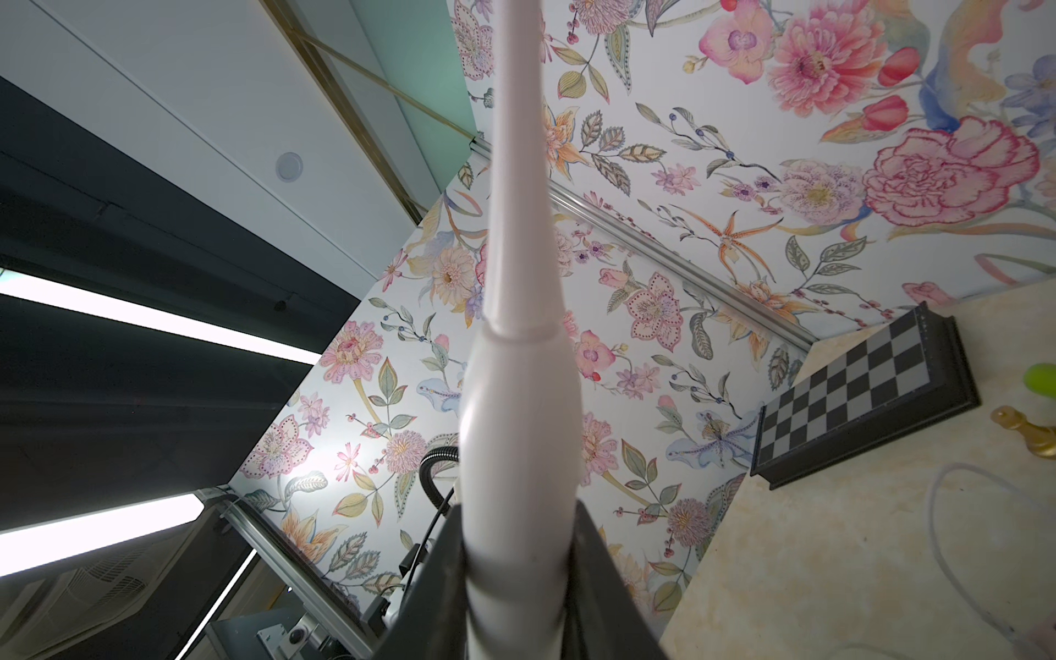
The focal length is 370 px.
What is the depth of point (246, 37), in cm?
137.0
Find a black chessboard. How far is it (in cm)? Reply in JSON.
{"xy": [845, 411], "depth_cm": 52.1}
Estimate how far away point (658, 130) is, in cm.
62.1
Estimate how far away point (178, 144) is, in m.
1.38
